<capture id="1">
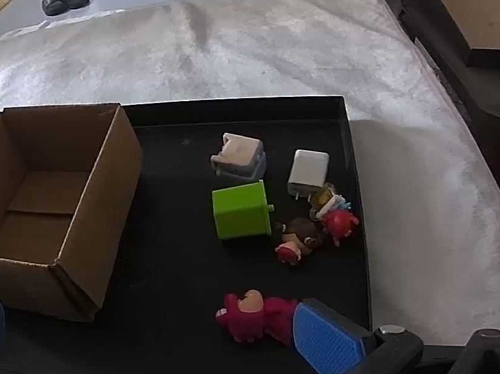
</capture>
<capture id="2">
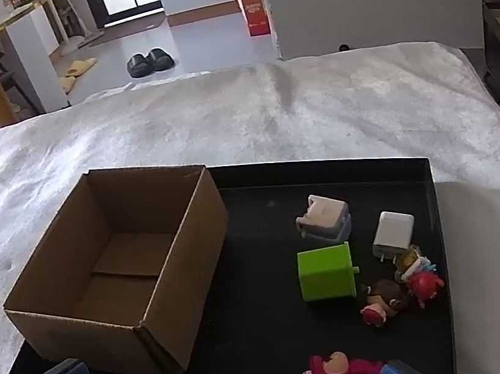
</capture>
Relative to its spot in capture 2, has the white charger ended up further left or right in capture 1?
left
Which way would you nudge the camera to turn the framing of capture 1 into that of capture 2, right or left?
left
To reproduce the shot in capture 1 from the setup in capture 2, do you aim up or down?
down
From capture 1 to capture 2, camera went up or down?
up
